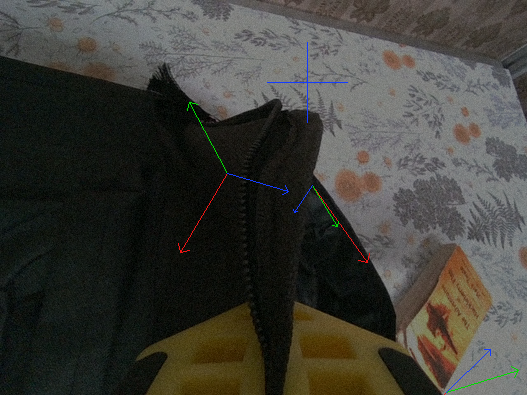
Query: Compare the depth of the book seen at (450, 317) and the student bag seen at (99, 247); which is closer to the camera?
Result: student bag
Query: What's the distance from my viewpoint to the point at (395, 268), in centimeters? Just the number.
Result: 43.2
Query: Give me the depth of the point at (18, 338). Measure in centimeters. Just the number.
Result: 23.7
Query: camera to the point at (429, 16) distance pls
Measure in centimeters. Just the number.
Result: 57.4
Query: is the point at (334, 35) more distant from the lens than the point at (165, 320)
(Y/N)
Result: Y.
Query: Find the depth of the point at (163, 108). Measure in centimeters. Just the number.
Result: 32.9
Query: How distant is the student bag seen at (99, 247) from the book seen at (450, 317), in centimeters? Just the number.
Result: 42.3
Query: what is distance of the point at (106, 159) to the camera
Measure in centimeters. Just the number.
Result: 30.0
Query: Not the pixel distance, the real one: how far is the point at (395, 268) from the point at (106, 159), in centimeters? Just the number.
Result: 37.5
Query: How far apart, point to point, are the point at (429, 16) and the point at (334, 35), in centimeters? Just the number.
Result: 20.7
